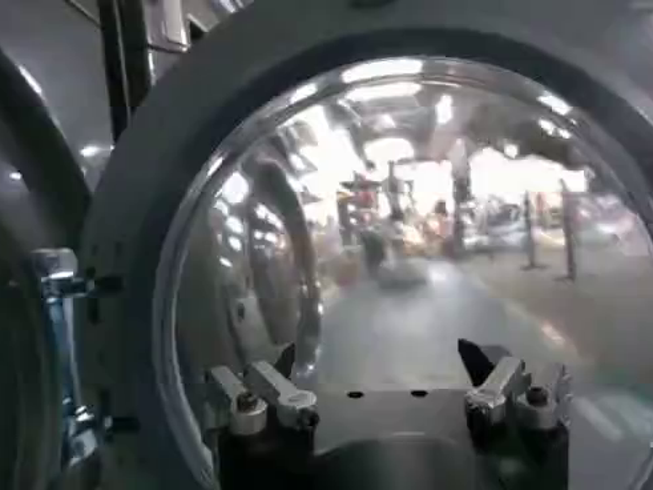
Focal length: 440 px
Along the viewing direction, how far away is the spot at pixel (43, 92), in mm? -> 367
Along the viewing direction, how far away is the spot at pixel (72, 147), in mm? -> 394
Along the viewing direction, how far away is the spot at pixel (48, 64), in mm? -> 373
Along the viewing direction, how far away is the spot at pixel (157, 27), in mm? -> 586
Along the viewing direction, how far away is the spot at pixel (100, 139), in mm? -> 438
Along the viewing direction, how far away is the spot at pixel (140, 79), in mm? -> 573
